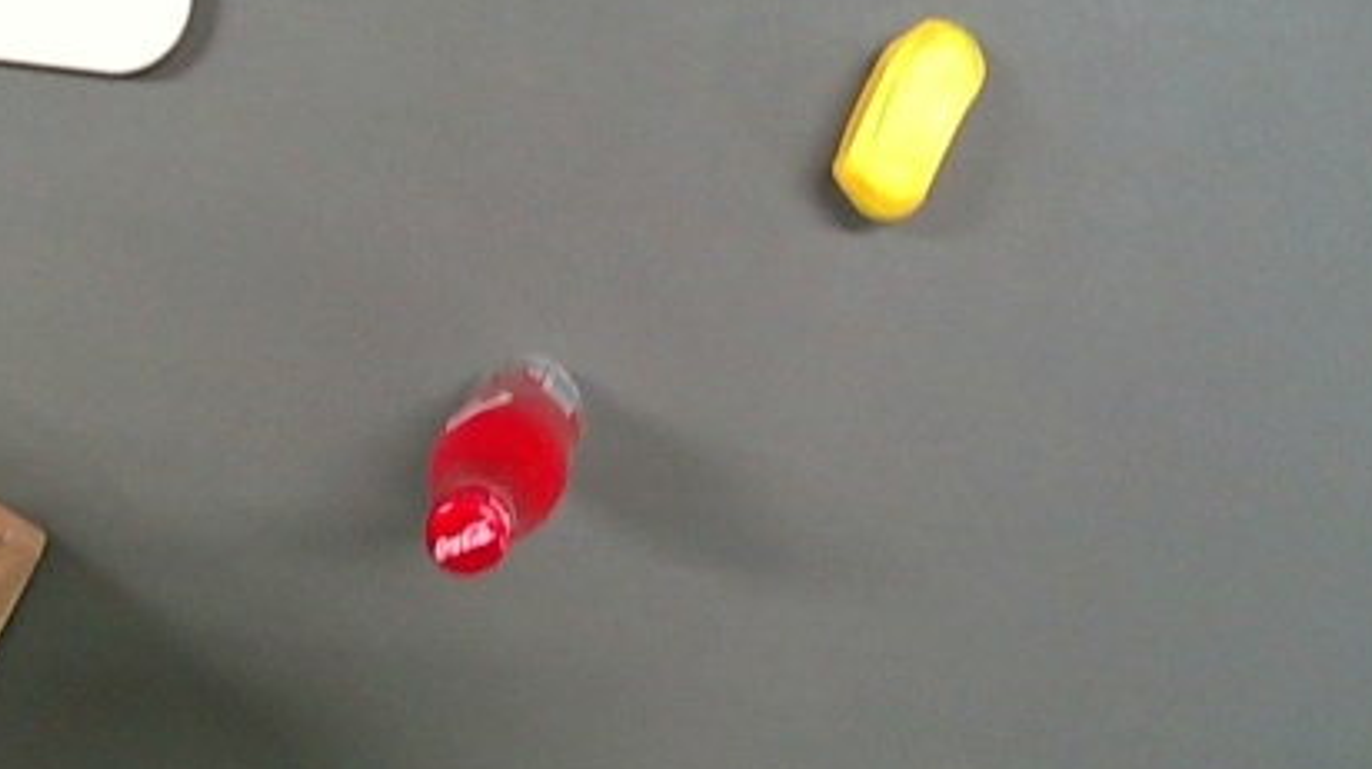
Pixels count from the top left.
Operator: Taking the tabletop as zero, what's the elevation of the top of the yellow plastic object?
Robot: Its top is 1.8 inches up.
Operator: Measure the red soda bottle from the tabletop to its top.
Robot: I'd say 7.1 inches.
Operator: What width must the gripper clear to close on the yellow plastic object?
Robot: Close to 1.6 inches.
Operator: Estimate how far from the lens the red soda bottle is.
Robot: Approximately 17.8 inches.
